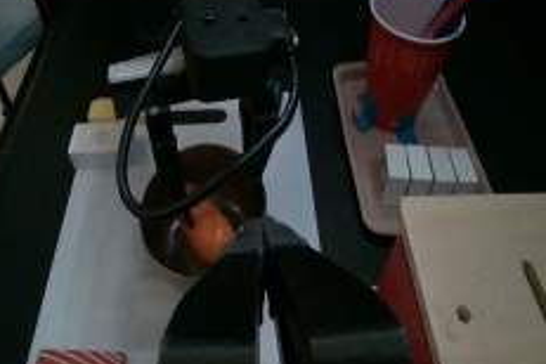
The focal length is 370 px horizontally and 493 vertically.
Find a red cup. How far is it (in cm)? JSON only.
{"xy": [405, 67], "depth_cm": 39.2}
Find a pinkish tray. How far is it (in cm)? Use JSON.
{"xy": [438, 124], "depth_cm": 46.7}
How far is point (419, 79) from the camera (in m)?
0.40
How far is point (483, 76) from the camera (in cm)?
52.1
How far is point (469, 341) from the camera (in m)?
0.22
